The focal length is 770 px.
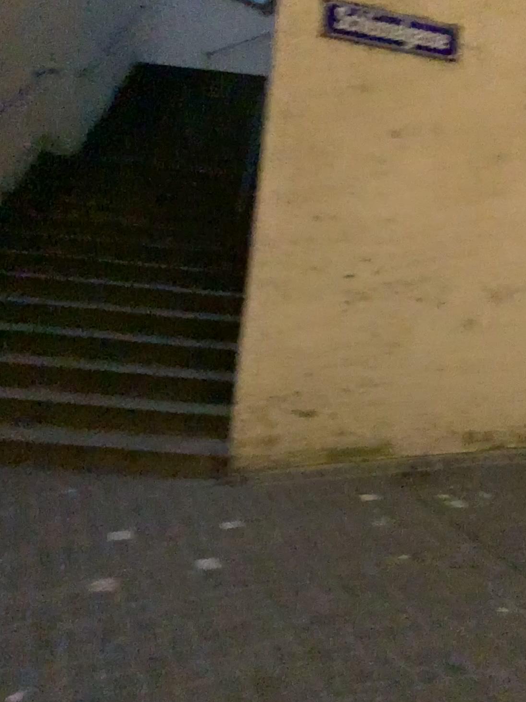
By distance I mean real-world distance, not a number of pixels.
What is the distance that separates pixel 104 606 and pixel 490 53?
12.5ft

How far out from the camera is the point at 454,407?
4.81m

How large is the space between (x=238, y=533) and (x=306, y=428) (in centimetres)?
109

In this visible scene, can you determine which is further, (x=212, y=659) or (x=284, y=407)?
(x=284, y=407)

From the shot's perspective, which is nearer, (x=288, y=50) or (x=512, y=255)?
(x=288, y=50)

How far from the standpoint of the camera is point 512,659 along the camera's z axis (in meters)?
2.68

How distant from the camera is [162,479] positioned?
4422 millimetres

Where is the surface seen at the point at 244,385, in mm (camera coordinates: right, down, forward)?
(-104, 205, 4551)

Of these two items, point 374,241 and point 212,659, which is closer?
point 212,659

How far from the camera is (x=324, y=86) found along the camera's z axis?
4.50 metres

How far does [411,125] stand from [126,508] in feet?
9.14

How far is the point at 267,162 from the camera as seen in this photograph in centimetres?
447

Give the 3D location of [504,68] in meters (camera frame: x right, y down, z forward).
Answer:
(1.49, -1.74, 4.66)

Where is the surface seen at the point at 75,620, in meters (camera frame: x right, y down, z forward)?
(-0.68, 0.98, 2.84)

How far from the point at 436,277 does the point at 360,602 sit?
7.59 feet

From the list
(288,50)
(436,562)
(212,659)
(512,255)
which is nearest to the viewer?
(212,659)

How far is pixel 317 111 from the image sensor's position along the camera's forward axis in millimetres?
4496

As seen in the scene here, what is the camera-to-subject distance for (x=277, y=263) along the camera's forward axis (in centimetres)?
452

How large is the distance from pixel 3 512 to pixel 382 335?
236cm

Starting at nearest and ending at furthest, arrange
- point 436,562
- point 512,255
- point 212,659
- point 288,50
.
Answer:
point 212,659 → point 436,562 → point 288,50 → point 512,255

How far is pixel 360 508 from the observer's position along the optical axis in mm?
4071

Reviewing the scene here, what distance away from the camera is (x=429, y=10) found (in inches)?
180

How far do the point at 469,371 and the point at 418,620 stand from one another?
2186mm
